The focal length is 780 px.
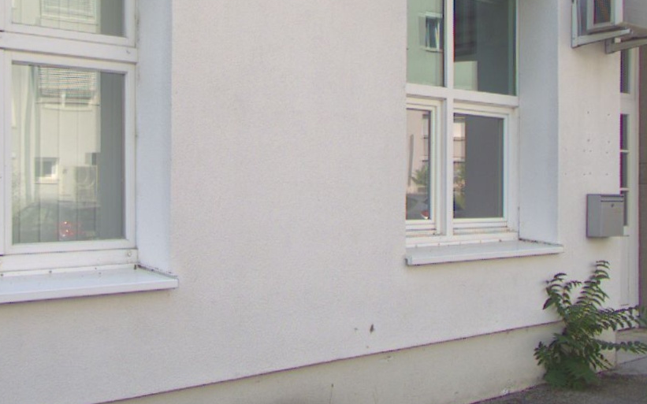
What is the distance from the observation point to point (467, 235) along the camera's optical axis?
6156mm

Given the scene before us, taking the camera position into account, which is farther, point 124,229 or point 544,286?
point 544,286

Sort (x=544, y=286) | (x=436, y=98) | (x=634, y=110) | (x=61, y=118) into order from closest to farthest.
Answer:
(x=61, y=118) < (x=436, y=98) < (x=544, y=286) < (x=634, y=110)

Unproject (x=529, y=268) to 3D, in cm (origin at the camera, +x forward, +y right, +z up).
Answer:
(608, 147, -46)

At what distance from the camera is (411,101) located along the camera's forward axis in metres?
5.75

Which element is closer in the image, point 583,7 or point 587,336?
point 583,7

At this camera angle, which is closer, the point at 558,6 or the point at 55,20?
the point at 55,20

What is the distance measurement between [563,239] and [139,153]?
3.77m

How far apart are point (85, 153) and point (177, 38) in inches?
35.3

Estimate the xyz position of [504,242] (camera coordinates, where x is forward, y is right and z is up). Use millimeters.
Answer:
(6436, 1376, -296)

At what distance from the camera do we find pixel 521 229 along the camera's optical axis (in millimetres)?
6452

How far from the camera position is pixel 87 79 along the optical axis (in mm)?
4214

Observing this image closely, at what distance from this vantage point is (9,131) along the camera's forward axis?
12.6ft

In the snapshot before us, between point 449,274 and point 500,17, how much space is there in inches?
89.8

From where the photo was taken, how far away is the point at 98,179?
432cm

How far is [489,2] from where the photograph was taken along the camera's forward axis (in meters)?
6.56

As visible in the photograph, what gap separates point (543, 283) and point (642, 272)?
10.7 ft

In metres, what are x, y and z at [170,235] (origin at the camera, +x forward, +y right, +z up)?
(3.82, -0.77, -0.16)

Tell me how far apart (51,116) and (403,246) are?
265cm

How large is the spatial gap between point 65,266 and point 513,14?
4215mm

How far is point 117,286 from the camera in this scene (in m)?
3.52

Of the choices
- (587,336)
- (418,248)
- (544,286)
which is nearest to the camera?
(418,248)

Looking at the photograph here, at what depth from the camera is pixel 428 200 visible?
5.83m
